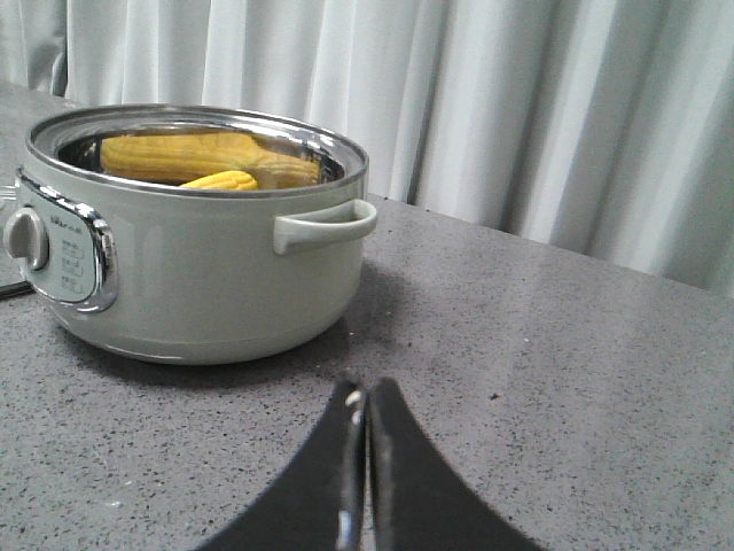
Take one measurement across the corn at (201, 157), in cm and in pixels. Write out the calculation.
True size ≈ 16.8 cm
Edges: (101, 151), (316, 164)
Apparent size = √((316 − 101)² + (164 − 151)²) = 215 px
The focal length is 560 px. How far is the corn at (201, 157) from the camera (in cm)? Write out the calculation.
Distance = focal length × true size / apparent size = 560 × 16.8 / 215 = 43.8 cm
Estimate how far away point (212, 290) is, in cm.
33.9
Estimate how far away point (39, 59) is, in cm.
100.8
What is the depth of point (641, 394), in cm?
43.5
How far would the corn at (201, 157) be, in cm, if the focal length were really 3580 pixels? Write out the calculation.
Distance = focal length × true size / apparent size = 3580 × 16.8 / 215 = 279.7 cm
